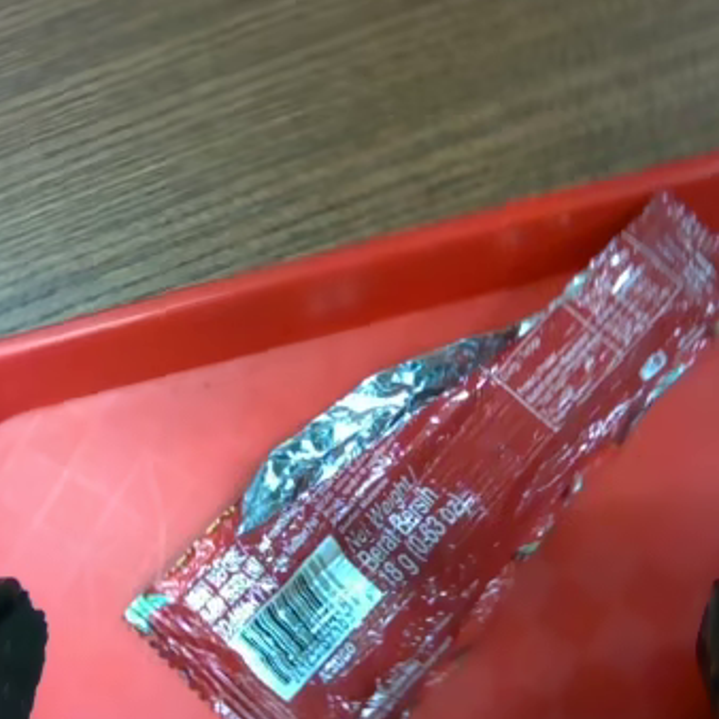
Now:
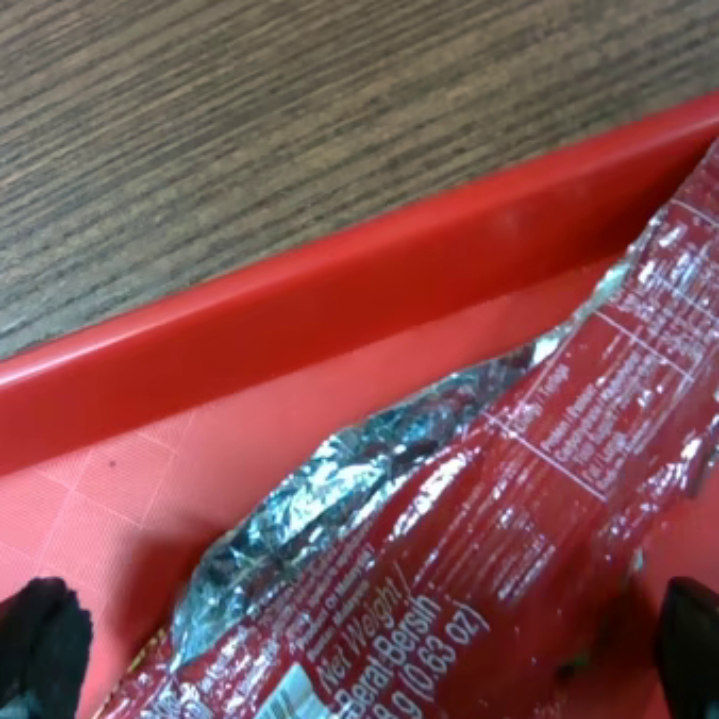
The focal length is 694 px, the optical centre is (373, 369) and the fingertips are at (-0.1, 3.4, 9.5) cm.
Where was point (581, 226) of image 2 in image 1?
[560, 246]
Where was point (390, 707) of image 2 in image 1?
[396, 564]
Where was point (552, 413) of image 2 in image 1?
[526, 370]
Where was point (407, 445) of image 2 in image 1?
[423, 387]
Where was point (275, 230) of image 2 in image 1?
[340, 228]
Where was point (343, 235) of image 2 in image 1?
[391, 236]
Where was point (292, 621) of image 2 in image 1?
[329, 504]
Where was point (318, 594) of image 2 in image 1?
[350, 486]
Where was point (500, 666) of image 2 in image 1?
[476, 539]
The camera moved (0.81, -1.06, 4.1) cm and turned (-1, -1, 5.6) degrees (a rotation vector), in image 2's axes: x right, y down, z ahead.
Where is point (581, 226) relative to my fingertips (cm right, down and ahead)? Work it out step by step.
Same point in image 1: (560, 246)
Lens distortion: small
Without the rotation = (560, 246) rotated by (1, 1, -5.6) degrees = (560, 214)
Disparity in x = 560 - 581 = -21 px
Pixels from centre = 560 - 373 = 187 px
Depth = (focal length * move right - pixels from centre * move ahead) / disparity = (694 * 0.81 - 187 * 4.1) / (-21) = (562.14 - 766.7) / (-21) = -204.56 / (-21) = 9.7 cm
Right of the camera = (x - centre x) * depth / focal length = (581 - 373) * 9.7 / 694 = 2.9 cm
Down from the camera = (y - centre y) * depth / focal length = (226 - 369) * 9.7 / 694 = -2.0 cm
From the fingertips = (right, down, depth) - fingertips = (2.9, -2.0, 9.7) - (-0.1, 3.4, 9.5) = (3.0, -5.4, 0.2) cm
Between the fingers? no
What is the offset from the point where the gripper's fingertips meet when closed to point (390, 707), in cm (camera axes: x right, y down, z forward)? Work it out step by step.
Same point in image 1: (396, 564)
Lens distortion: small
Without the rotation = (396, 564) rotated by (1, 1, -5.6) degrees = (426, 547)
Disparity in y = 547 - 707 = -160 px
Pixels from centre = 547 - 369 = 178 px
Depth = (focal length * move down - pixels from centre * move ahead) / disparity = (694 * (-1.06) - 178 * 4.1) / (-160) = (-735.64 - 729.8) / (-160) = -1465.44 / (-160) = 9.2 cm
Right of the camera = (x - centre x) * depth / focal length = (390 - 373) * 9.2 / 694 = 0.2 cm
Down from the camera = (y - centre y) * depth / focal length = (707 - 369) * 9.2 / 694 = 4.5 cm
From the fingertips = (right, down, depth) - fingertips = (0.2, 4.5, 9.2) - (-0.1, 3.4, 9.5) = (0.3, 1.1, -0.3) cm
Between the fingers? yes
